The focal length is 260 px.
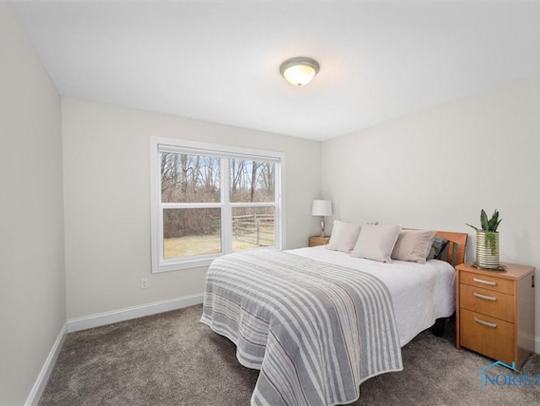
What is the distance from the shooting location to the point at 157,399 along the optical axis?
5.80ft

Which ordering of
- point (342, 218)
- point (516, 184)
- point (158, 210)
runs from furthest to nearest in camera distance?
point (342, 218), point (158, 210), point (516, 184)

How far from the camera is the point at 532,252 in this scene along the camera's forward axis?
7.38 feet

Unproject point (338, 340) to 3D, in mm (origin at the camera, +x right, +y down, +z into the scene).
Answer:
(414, 827, 1576)

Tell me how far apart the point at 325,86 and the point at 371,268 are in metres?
1.77

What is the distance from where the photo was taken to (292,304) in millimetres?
1609

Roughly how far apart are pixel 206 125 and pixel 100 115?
3.90 feet

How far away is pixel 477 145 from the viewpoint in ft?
8.59

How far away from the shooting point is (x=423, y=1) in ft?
4.81

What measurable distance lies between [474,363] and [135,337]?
2996mm

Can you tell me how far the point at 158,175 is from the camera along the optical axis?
3.26 metres

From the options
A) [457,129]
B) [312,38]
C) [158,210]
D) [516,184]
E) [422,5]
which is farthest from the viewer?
[158,210]

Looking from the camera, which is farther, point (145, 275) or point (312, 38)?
point (145, 275)

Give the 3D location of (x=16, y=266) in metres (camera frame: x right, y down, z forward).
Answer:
(-1.44, 0.36, 1.54)

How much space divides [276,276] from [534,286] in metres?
2.25

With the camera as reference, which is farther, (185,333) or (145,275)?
(145,275)

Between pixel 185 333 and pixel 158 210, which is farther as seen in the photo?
pixel 158 210

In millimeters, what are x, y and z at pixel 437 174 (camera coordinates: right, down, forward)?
(1922, -327, 2977)

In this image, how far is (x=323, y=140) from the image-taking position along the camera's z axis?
4545 mm

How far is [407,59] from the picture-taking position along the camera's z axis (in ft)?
6.72

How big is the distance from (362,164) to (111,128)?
10.7 feet

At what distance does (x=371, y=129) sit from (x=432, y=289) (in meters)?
2.31

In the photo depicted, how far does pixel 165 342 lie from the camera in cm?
250
